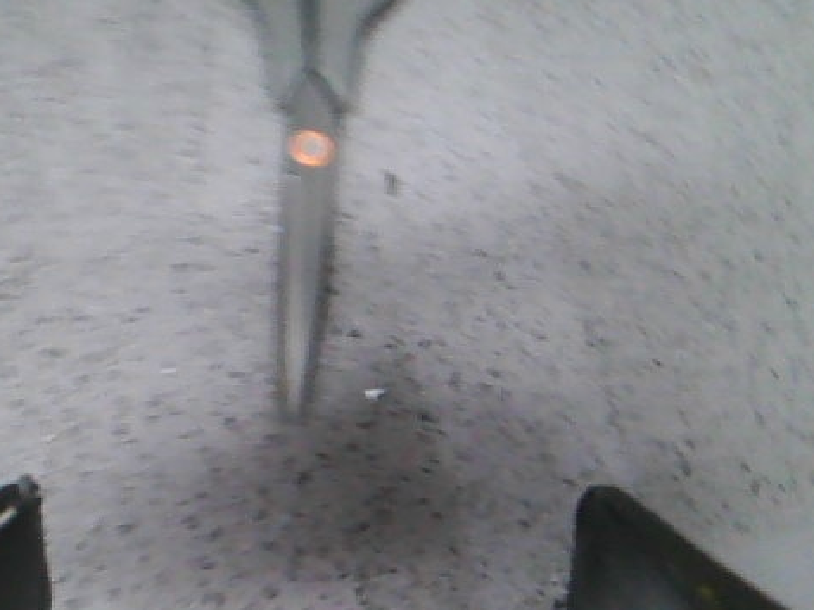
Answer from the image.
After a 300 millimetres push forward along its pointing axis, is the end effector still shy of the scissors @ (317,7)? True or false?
False

